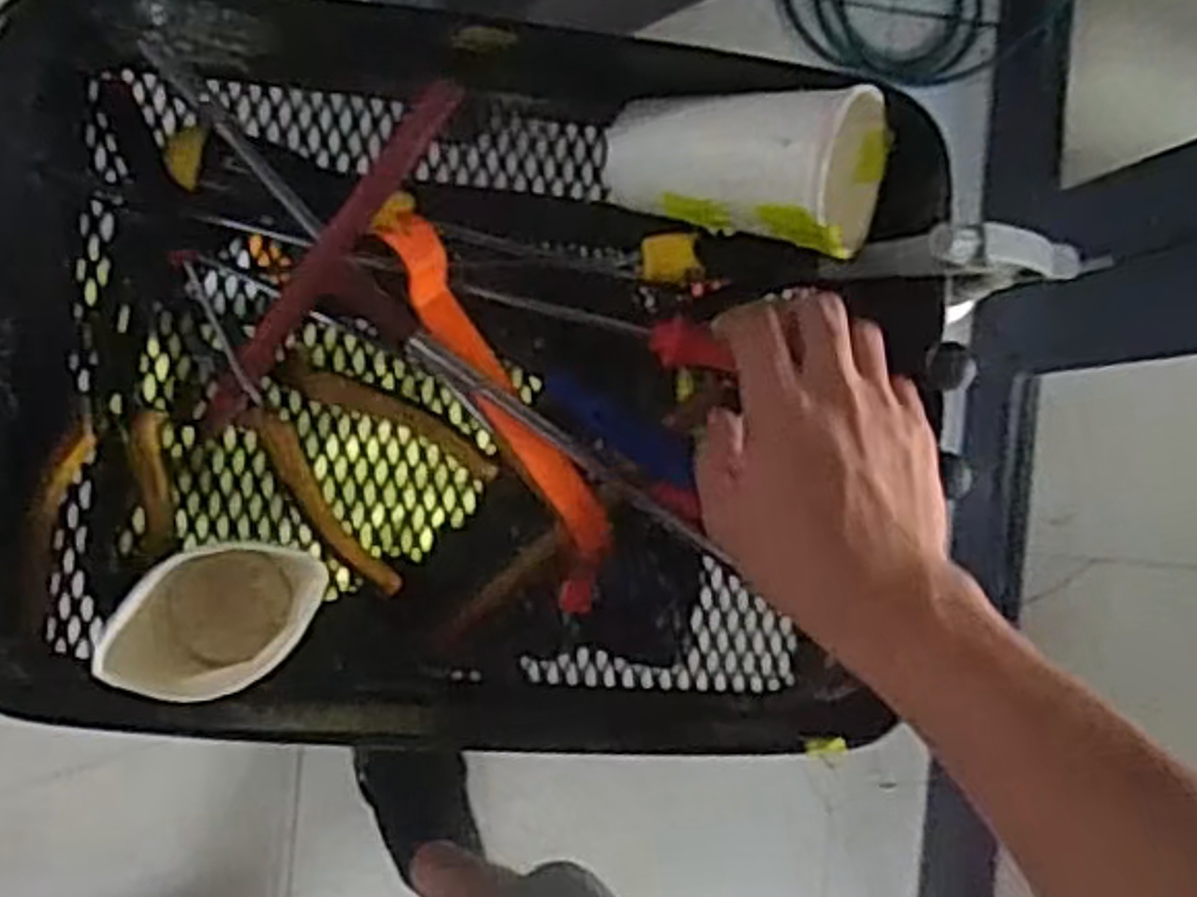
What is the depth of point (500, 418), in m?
0.534
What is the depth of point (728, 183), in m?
0.517
